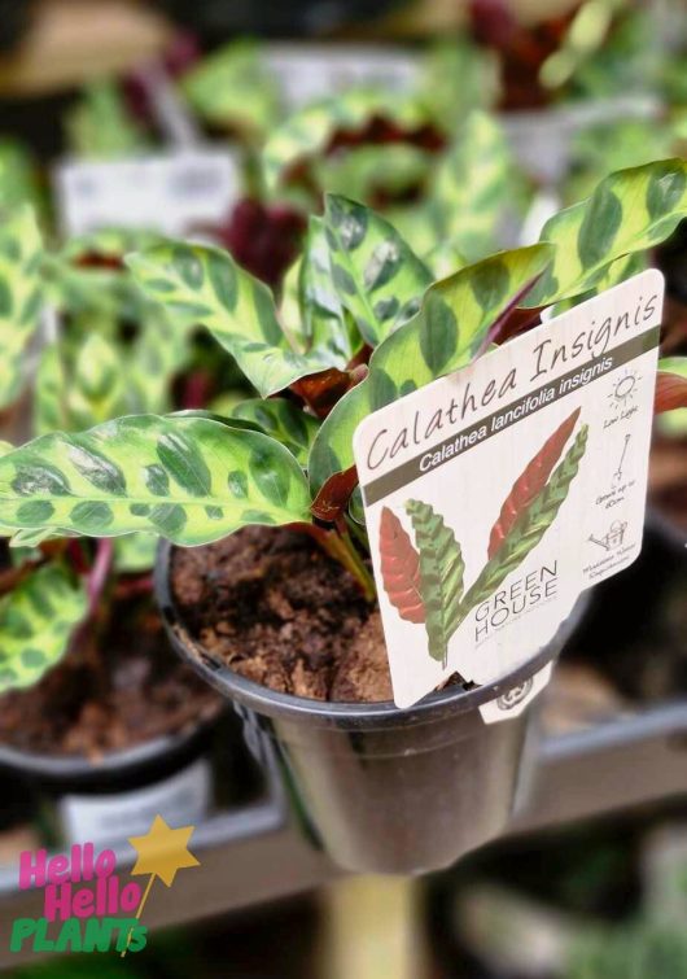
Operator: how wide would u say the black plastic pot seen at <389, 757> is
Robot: 0.117m.
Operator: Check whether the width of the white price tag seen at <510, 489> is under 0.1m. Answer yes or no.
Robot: Yes.
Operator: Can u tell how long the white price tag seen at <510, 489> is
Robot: 0.137m.
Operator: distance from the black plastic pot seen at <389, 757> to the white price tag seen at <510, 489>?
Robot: 0.097m.
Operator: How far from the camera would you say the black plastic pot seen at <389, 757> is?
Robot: 0.513m.
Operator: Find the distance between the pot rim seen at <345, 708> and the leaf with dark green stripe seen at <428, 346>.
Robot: 0.109m.
